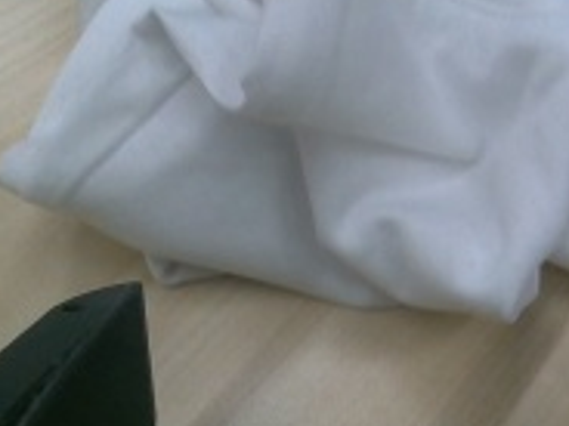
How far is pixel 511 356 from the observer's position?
0.12 m

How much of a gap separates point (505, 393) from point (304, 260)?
4.6 centimetres

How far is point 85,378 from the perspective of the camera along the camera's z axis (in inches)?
3.05

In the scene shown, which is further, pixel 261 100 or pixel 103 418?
pixel 261 100

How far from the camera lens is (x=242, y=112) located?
0.11m

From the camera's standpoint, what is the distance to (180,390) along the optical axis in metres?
0.12

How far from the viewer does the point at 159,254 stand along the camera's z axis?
0.432ft

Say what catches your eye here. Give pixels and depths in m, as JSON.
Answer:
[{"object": "white garment", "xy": [558, 103], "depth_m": 0.116}]

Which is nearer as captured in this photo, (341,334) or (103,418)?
(103,418)

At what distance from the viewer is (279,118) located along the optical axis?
10.9 centimetres

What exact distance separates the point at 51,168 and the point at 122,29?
0.098 ft

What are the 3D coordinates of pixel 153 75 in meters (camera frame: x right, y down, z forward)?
(-0.023, -0.025, 0.127)

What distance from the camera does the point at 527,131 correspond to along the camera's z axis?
118 mm

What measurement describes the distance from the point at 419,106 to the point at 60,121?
0.06m

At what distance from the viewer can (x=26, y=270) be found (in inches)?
5.45

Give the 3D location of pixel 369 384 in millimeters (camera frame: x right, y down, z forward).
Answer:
(16, 31, 120)
